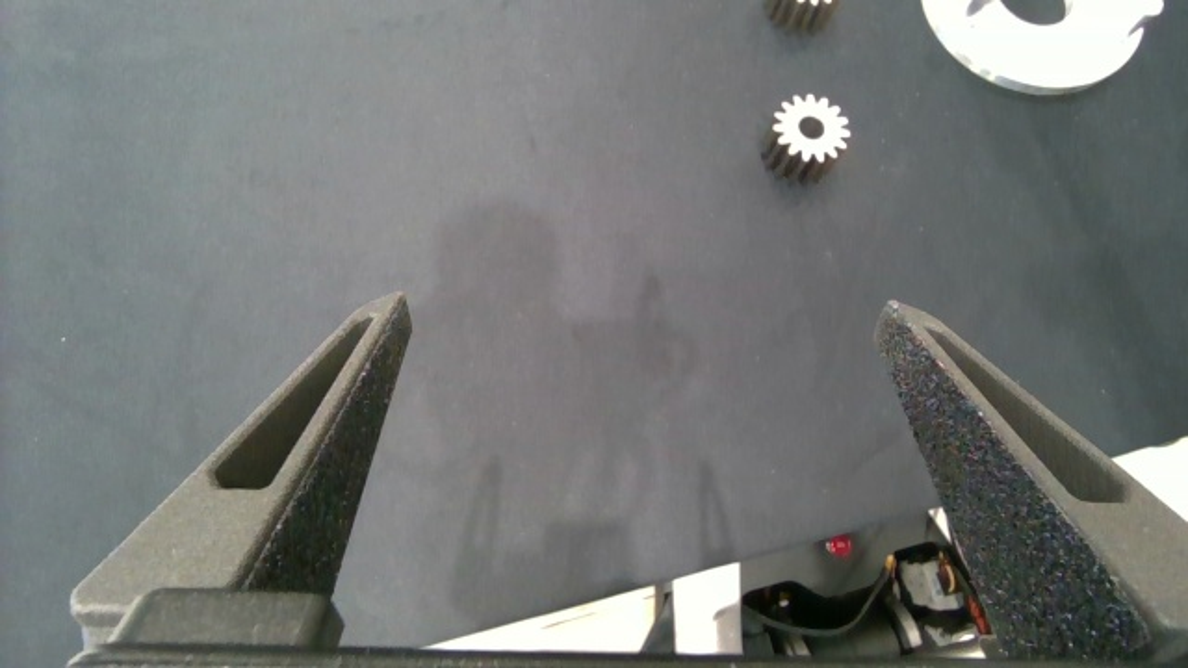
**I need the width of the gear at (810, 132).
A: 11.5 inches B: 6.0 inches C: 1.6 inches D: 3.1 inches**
C

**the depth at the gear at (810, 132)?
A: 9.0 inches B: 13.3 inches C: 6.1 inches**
B

